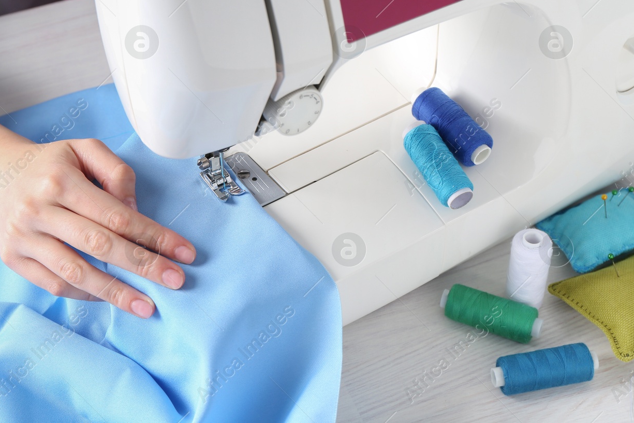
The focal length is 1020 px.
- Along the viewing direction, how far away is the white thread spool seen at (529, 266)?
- About 0.601m from the camera.
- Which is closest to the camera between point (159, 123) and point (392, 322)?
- Point (159, 123) is nearer.
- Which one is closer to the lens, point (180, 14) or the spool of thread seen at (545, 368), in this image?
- Going with point (180, 14).
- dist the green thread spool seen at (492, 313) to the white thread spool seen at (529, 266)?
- roughly 0.036m
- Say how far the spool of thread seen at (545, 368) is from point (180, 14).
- It comes to 0.290m.
